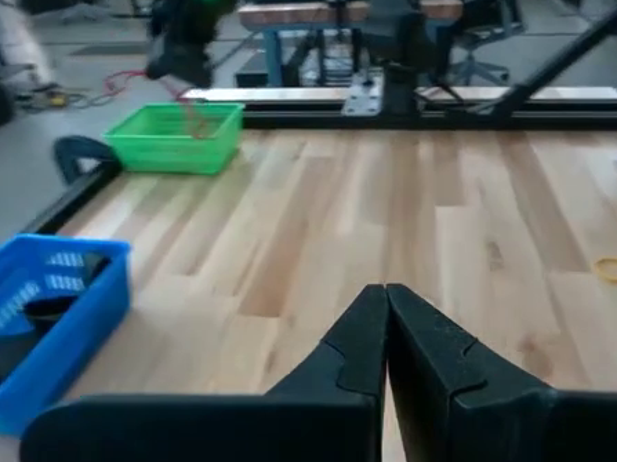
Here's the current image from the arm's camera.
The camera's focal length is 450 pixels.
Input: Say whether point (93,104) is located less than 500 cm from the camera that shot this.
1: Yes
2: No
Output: 1
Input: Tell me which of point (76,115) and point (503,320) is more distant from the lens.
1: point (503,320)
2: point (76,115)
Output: 2
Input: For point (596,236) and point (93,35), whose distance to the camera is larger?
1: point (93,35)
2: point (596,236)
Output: 1
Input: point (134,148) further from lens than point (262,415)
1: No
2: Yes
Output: 2
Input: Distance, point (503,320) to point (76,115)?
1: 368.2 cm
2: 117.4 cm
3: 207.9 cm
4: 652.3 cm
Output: 1
